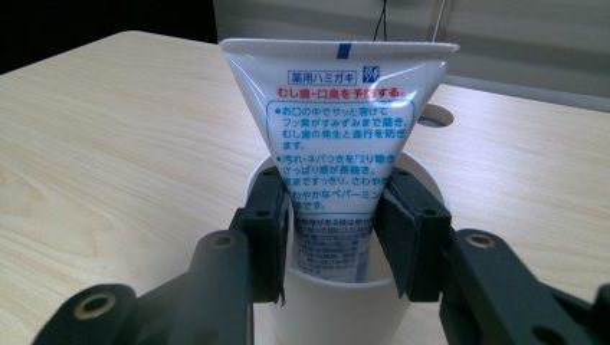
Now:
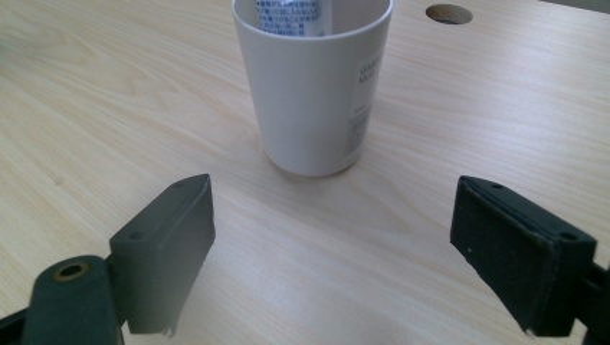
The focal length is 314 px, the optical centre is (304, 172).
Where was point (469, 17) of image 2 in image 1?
[451, 120]
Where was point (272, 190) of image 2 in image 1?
out of view
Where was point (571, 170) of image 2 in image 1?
out of view
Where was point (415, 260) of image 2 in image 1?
out of view
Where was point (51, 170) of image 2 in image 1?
out of view
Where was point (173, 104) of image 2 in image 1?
[148, 266]
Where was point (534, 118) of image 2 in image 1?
[558, 240]
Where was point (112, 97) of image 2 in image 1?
[67, 262]
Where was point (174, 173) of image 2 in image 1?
out of view
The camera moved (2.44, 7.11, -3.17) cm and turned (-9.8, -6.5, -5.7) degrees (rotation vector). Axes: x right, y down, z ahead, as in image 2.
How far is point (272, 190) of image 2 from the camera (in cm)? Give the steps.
Match in image 1: out of view, so can't triangulate
Depth by eye ≈ 19.6 cm
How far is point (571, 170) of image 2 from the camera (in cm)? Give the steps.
Match in image 1: out of view, so can't triangulate
Depth by eye ≈ 20.3 cm
